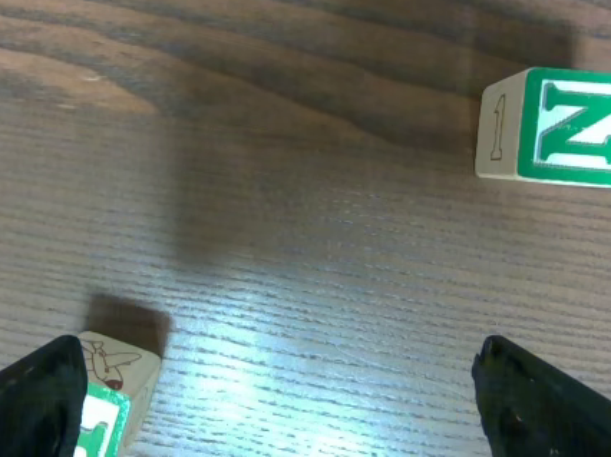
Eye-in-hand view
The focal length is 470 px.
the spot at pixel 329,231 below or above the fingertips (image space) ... above
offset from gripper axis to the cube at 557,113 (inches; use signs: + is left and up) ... [-2.9, 1.5]
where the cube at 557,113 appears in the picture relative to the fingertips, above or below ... above
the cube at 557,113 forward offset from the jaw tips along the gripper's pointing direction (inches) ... 1.9
